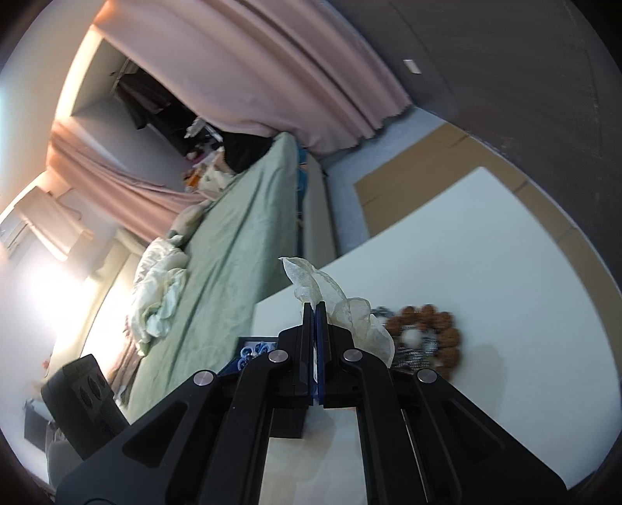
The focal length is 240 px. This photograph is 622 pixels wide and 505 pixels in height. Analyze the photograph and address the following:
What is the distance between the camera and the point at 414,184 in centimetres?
100.0

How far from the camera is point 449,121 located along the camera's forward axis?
39.56 inches

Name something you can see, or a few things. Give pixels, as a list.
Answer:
- cream organza pouch (350,315)
- brown bead bracelet (427,338)

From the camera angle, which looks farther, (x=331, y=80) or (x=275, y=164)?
(x=331, y=80)

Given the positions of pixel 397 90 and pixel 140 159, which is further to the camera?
pixel 140 159

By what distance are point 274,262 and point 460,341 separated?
19.22 inches

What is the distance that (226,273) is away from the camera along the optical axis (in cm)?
67.4

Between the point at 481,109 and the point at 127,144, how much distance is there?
2800 millimetres

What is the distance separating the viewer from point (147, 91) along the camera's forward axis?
1433mm

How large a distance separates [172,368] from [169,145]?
2582 millimetres

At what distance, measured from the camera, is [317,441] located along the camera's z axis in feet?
0.658

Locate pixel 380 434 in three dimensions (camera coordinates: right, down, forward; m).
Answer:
(0.017, 0.046, 0.044)

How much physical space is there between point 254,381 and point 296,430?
222mm

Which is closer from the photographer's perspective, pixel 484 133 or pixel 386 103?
pixel 484 133

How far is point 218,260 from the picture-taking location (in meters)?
0.794

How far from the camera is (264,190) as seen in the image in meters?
0.880

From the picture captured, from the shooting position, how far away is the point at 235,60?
1.132m

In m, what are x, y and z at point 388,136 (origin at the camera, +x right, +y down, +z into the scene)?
(0.512, -0.753, 1.410)
